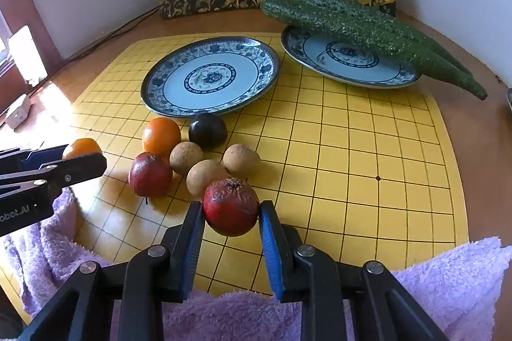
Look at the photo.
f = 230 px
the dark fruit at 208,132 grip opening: 29 millimeters
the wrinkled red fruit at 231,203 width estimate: 27 millimeters
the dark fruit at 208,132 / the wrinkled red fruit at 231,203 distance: 72 millimeters
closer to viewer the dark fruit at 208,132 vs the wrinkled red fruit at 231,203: the wrinkled red fruit
